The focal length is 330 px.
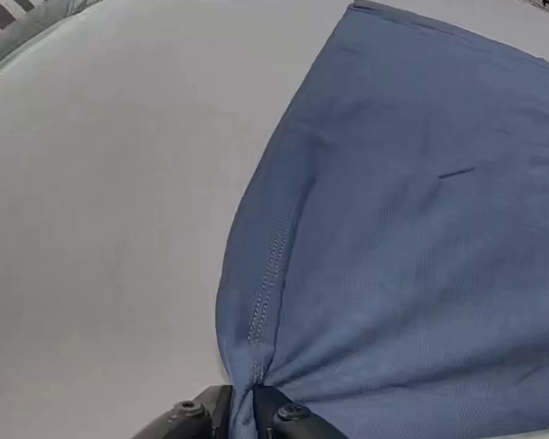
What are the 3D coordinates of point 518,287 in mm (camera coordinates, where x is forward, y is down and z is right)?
(165, 37, 148)

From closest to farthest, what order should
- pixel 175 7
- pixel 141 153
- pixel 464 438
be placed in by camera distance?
pixel 464 438 → pixel 141 153 → pixel 175 7

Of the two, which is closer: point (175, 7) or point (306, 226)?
point (306, 226)

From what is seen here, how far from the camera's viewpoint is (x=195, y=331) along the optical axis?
134mm

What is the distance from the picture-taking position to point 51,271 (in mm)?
152

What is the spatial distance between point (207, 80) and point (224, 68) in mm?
23

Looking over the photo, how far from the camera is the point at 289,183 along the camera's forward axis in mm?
198

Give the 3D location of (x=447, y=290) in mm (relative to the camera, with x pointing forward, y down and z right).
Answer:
(165, 37, 95)

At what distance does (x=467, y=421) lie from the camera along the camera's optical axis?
0.13 metres

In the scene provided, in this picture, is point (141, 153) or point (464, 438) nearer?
point (464, 438)

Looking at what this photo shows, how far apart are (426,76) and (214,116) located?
20.8 cm

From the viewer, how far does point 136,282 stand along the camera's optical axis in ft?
0.47

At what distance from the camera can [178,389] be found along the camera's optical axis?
12.1cm

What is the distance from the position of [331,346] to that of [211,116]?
0.16 m

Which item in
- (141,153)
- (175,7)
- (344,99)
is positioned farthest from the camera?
(175,7)

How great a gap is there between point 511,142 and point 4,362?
1.247ft

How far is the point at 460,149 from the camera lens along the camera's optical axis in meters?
0.22

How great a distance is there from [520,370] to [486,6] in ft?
2.27

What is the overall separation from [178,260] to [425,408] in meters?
0.14

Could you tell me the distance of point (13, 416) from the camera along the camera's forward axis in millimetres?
110

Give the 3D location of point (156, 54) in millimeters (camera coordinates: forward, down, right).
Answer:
(291, -165, -111)

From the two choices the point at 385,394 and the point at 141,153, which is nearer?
the point at 385,394

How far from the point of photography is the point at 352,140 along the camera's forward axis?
223mm
